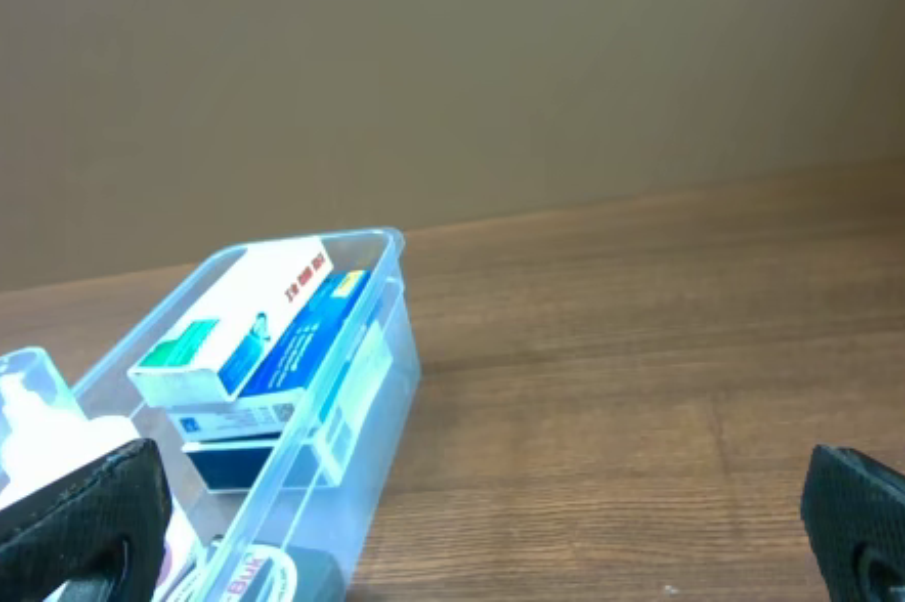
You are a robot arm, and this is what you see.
(1) What is the lateral distance, with direction, from the gripper tips to the box located at (197, 365)? [centimetres]
Solution: The side-to-side move that centers the gripper on the box located at (197, 365) is 14.2 cm left.
(2) What is the lateral distance, with direction, from the gripper tips to the bottle? [centimetres]
Solution: The side-to-side move that centers the gripper on the bottle is 16.9 cm left.
(3) Question for the scene: gripper goes 21 cm ahead in its facing direction — is the bottle still beyond it?
Solution: Nope
(4) what's the forward distance to the box located at (197, 365) from the fingertips along the tool axis
[centimetres]
Solution: Along the tool axis, the box located at (197, 365) sits beyond the tool tip by 17.9 cm.
